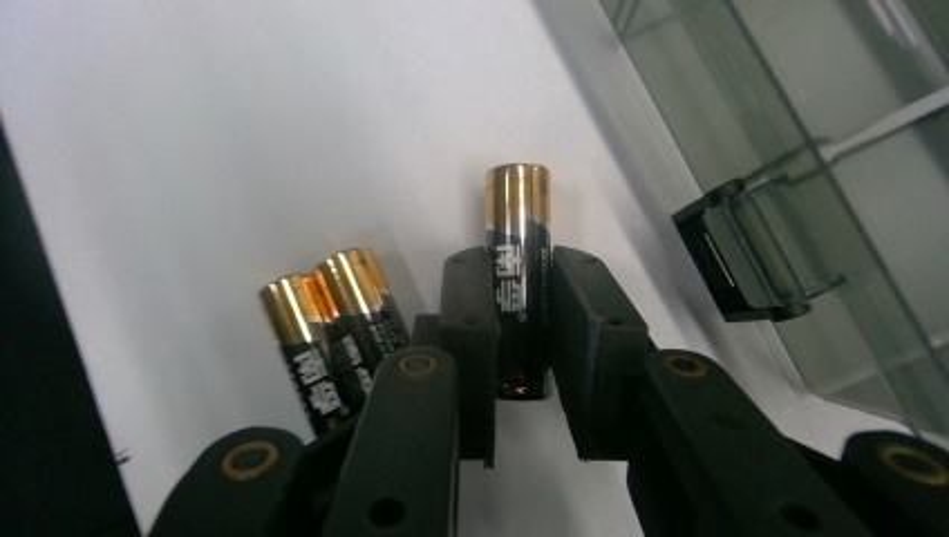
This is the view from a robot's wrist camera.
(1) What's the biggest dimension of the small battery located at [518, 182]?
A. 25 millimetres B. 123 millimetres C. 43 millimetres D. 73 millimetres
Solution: C
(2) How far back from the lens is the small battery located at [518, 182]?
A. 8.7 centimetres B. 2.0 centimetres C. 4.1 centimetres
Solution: A
